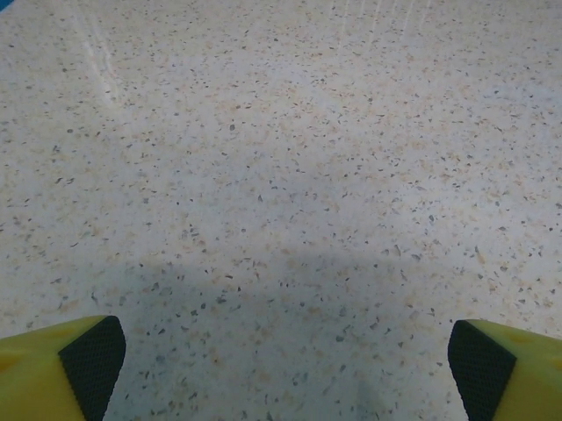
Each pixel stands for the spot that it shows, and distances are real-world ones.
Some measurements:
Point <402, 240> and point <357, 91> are five inches apart.
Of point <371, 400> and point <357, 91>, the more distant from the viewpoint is point <357, 91>.
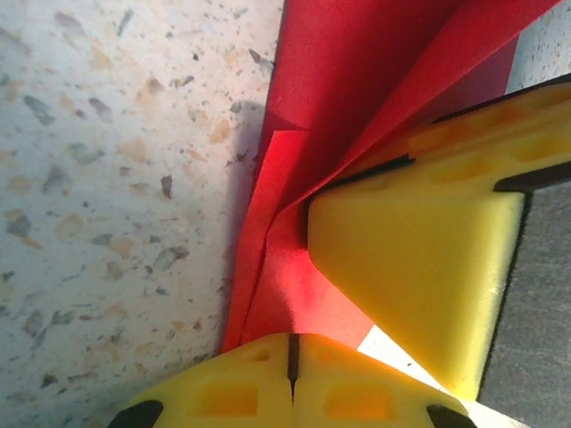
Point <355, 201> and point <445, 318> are one inch apart.
